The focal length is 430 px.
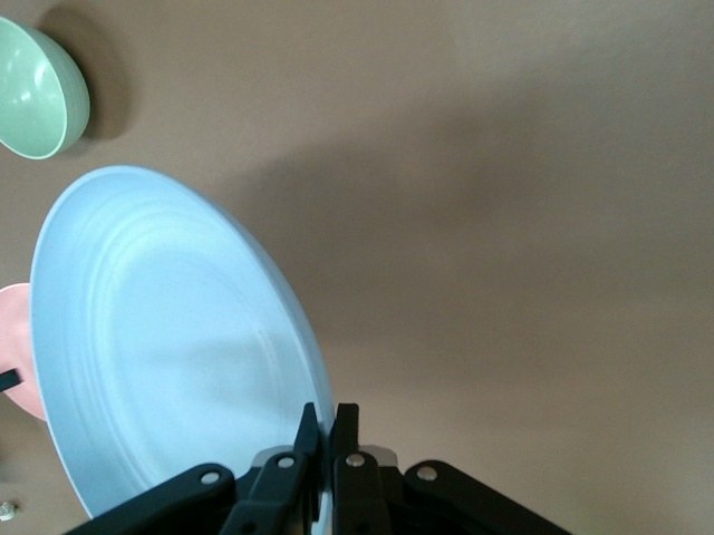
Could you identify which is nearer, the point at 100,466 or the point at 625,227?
the point at 100,466

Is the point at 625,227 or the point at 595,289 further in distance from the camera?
the point at 595,289

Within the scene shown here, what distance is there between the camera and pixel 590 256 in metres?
0.38

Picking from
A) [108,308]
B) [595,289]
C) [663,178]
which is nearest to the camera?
[108,308]

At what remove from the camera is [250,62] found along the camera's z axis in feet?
1.32

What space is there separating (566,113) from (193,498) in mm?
358

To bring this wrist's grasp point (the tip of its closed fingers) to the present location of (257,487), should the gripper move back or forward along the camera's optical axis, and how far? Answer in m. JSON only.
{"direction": "back", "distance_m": 0.058}

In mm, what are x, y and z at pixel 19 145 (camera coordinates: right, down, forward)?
(-374, -136, 470)

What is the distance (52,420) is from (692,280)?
1.517 ft

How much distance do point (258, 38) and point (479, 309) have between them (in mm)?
331

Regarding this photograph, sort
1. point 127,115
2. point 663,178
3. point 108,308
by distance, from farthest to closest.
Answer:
point 127,115
point 663,178
point 108,308

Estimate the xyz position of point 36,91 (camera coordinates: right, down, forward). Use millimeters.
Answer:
(-354, -194, 468)

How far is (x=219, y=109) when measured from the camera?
0.43 m

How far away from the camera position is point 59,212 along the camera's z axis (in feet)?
0.61

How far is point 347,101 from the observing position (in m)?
0.39

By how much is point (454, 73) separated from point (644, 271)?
0.23 meters

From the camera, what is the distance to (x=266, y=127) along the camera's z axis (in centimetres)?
42.5

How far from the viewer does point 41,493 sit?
0.82 metres

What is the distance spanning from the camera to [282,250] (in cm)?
47.8

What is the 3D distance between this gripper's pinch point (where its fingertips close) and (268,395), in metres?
0.04

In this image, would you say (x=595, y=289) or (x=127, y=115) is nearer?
(x=595, y=289)

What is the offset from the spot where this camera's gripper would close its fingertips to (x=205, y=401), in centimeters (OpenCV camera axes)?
(-6.3, 0.4, 4.1)

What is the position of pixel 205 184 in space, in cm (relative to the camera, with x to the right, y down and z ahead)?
(-17.0, -9.4, 47.5)

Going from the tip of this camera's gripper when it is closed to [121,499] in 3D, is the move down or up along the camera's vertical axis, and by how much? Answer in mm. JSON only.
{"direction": "down", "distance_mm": 58}

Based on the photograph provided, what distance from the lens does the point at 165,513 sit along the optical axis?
0.10m

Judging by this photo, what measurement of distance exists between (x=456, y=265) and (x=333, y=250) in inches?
5.10

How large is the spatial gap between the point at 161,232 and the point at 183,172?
328mm
